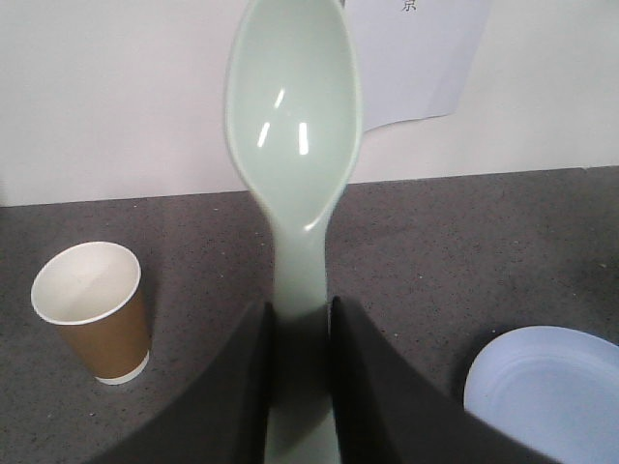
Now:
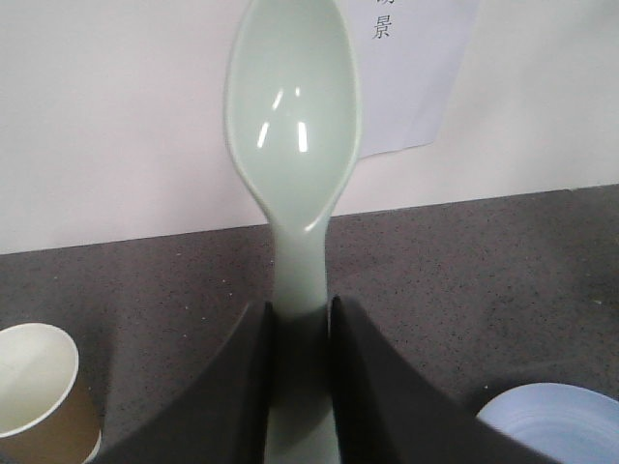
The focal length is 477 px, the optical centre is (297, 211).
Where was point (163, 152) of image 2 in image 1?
[208, 113]
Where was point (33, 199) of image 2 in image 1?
[90, 153]
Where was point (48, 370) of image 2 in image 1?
[109, 286]
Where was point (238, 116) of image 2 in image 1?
moved
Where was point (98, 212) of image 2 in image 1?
[146, 168]
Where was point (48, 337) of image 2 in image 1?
[113, 255]
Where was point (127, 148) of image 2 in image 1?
[176, 108]
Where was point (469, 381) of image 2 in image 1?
[478, 325]
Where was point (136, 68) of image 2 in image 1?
[190, 33]
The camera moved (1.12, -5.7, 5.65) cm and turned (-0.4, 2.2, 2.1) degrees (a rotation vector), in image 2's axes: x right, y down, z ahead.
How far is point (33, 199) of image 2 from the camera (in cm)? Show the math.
Same point in image 1: (90, 153)
Lens distortion: small
With the camera's turn undone = (90, 153) rotated by (0.4, -2.2, -2.1) degrees = (66, 157)
Parallax in y = 157 - 199 = -42 px
Pixels from centre = 157 - 211 = -54 px
Depth = (focal length × move down - pixels from centre × move ahead) / parallax = (477 × (-5.7) - (-54) × 5.65) / (-42) = (-2718.9 - (-305.1)) / (-42) = -2413.8 / (-42) = 57.5 cm
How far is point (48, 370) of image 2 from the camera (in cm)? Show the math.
Same point in image 1: (109, 286)
Lens distortion: small
With the camera's turn undone = (109, 286) rotated by (0.4, -2.2, -2.1) degrees = (91, 291)
Parallax in y = 291 - 370 = -79 px
Pixels from centre = 291 - 211 = 80 px
Depth = (focal length × move down - pixels from centre × move ahead) / parallax = (477 × (-5.7) - 80 × 5.65) / (-79) = (-2718.9 - 452) / (-79) = -3170.9 / (-79) = 40.1 cm
